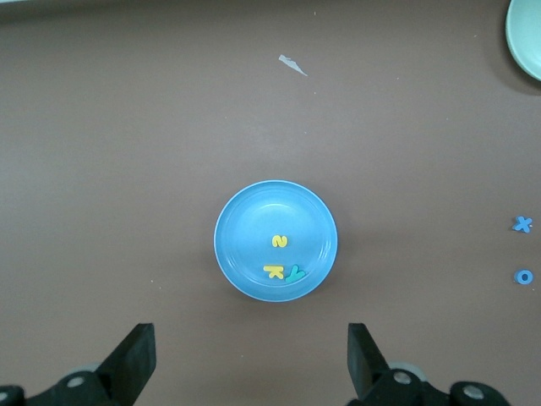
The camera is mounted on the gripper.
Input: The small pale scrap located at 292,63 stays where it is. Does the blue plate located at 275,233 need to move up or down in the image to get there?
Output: Up.
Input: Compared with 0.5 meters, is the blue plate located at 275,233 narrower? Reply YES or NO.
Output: YES.
